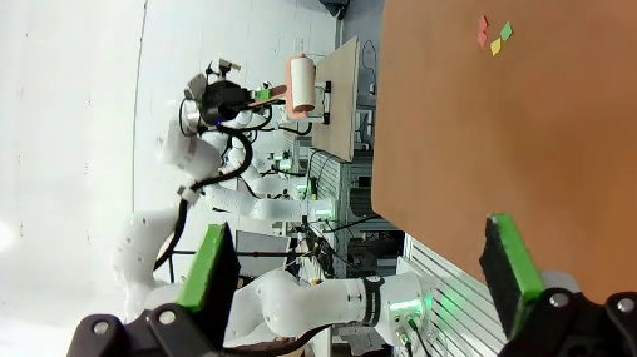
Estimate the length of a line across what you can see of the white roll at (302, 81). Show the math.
Physical span ≈ 10.7 cm
Edge pixels: (302, 58), (302, 112)
Span in the image = 112 − 58 = 54 px
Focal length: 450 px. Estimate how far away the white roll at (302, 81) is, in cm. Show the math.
Distance = focal length × physical span / span in the image = 450 × 10.7 / 54 = 89.2 cm
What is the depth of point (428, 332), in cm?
96.0
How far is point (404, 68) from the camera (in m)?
1.182
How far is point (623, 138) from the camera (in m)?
0.434
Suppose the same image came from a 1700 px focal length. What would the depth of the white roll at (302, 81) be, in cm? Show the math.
Distance = focal length × physical span / span in the image = 1700 × 10.7 / 54 = 336.9 cm
